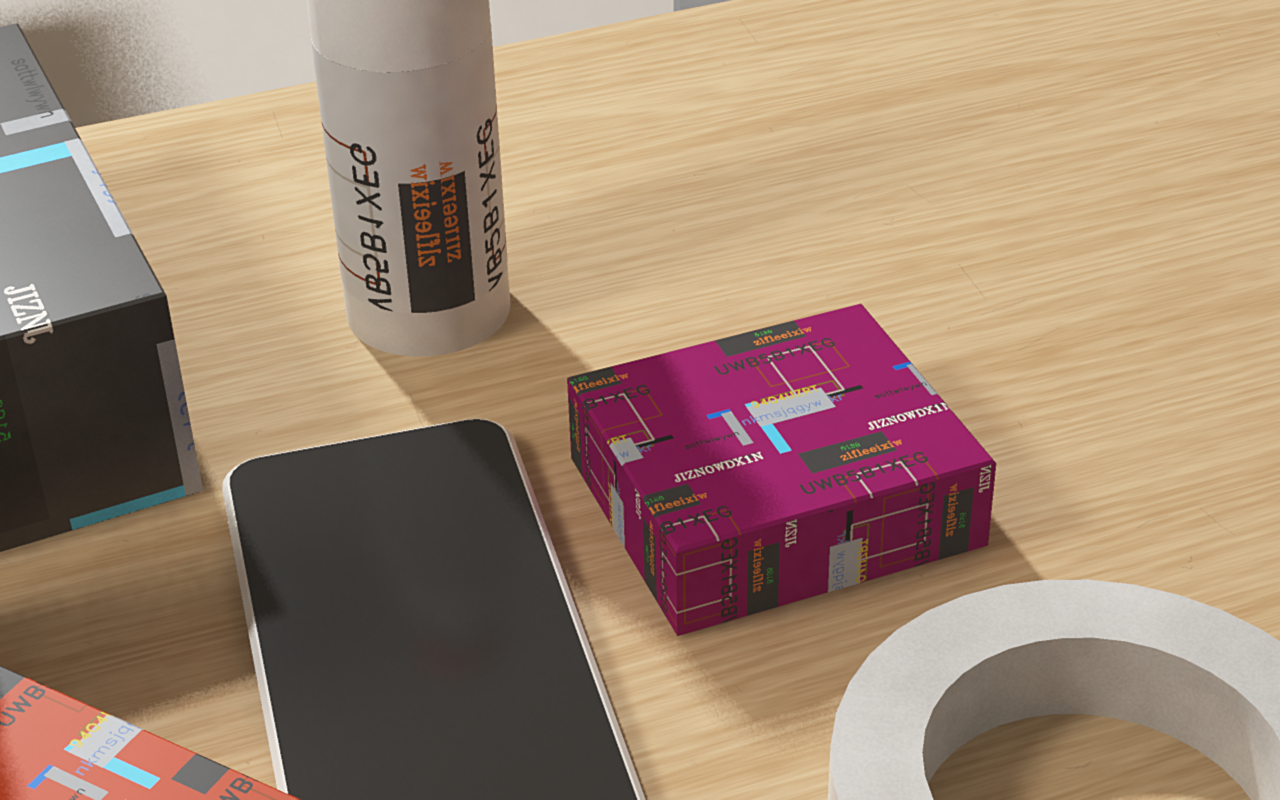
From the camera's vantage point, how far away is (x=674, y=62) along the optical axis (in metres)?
0.75

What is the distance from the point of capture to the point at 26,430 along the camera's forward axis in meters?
0.53

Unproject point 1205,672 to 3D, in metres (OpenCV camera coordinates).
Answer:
(0.123, 0.059, 0.474)

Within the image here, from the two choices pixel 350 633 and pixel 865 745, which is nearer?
pixel 865 745

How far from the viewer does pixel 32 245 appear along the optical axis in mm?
547

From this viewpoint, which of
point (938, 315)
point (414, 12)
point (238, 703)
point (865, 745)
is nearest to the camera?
point (865, 745)

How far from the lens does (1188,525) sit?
1.799 feet

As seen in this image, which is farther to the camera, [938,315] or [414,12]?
[938,315]

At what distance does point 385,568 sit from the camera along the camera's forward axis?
1.737 feet

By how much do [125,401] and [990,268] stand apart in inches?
10.07

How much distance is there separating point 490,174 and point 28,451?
14.4 cm

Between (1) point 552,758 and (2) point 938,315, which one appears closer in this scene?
(1) point 552,758

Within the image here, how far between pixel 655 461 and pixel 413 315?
4.25 inches

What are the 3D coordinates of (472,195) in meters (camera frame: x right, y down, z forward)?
(-0.045, -0.055, 0.589)

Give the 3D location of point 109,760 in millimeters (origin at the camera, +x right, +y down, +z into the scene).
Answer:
(-99, 67, 405)

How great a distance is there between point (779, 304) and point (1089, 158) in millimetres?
129

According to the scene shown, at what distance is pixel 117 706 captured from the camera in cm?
50.5

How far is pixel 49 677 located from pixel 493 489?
0.12 meters

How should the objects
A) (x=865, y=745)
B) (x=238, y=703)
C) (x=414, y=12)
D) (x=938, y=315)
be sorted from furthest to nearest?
(x=938, y=315) > (x=414, y=12) > (x=238, y=703) > (x=865, y=745)

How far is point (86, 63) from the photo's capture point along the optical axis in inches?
82.96

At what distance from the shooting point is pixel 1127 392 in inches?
23.33

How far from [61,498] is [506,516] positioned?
0.370ft

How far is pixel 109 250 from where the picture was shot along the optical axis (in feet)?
1.78
